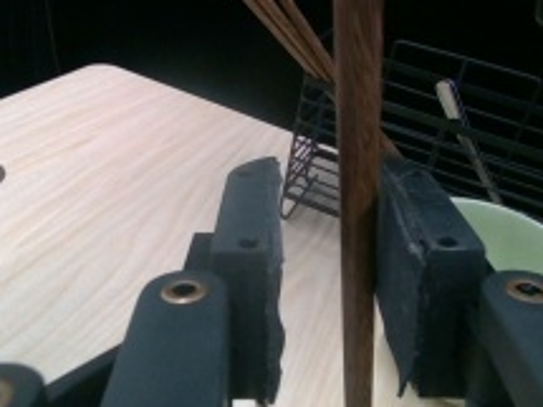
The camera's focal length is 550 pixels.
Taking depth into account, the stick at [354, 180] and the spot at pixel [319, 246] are 13.7 inches apart.
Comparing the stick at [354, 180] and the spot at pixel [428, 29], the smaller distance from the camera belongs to the stick at [354, 180].
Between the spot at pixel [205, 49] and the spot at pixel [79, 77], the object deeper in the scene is the spot at pixel [205, 49].
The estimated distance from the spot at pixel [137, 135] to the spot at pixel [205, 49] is 34.1 inches.
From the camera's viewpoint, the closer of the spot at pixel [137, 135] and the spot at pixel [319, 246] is the spot at pixel [319, 246].
